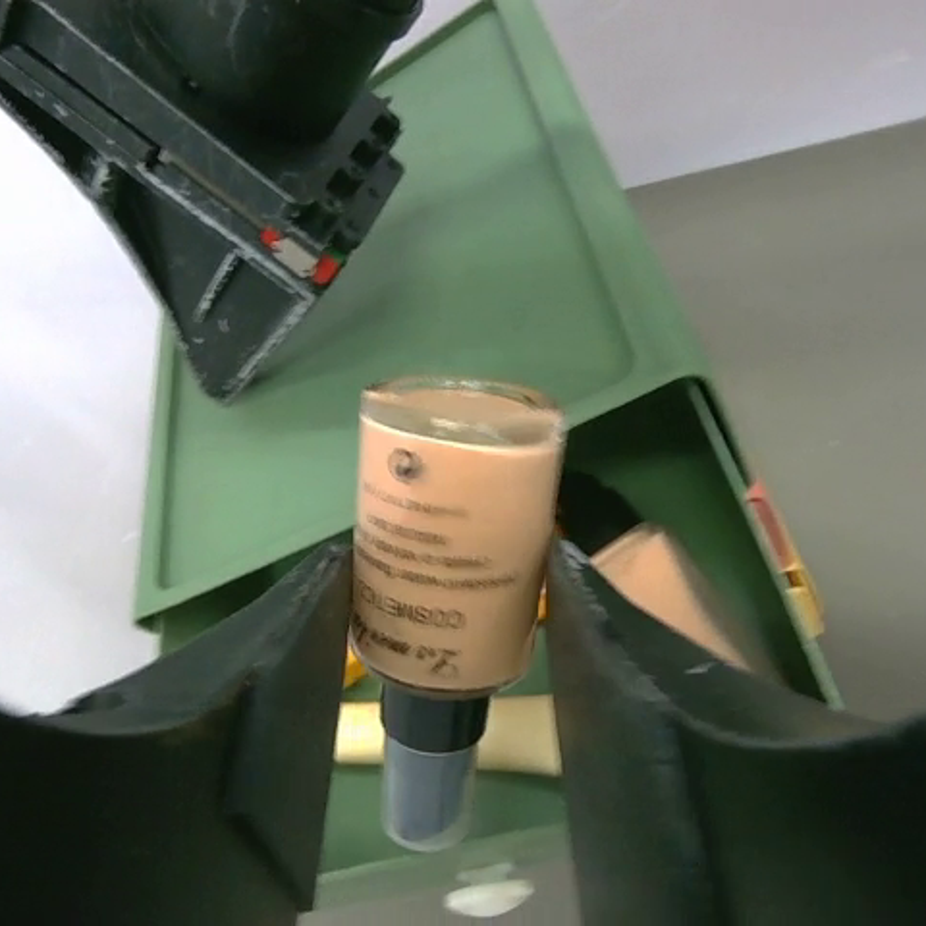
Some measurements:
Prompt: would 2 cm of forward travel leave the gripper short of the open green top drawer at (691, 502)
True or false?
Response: True.

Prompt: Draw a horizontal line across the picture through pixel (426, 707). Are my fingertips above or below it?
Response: The fingertips appear above pixel (426, 707) in the picture.

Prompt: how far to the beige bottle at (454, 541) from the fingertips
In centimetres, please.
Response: Around 2.3 cm to the beige bottle at (454, 541).

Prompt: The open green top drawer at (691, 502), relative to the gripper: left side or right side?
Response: From what I can see, right.

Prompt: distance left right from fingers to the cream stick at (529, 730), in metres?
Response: My estimate is 0.025 m right.

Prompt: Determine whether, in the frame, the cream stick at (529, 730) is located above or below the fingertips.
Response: The cream stick at (529, 730) appears below the fingertips in the frame.

